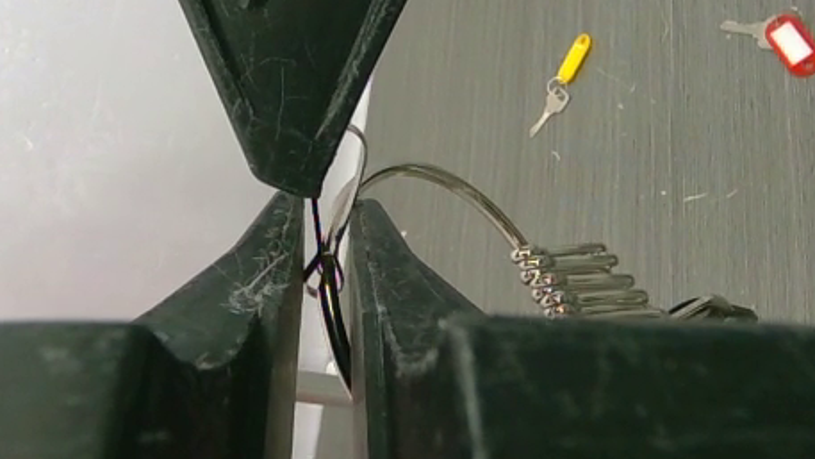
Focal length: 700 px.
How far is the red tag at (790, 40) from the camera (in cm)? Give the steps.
Real size ≈ 4.7 cm
Edges: (775, 18), (814, 73)
Apparent size = √((814 - 775)² + (73 - 18)²) = 67 px
Depth = focal length × real size / apparent size = 700 × 4.7 / 67 = 49.1 cm
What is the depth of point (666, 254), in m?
0.50
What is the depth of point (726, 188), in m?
0.48
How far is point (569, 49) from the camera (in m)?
0.64
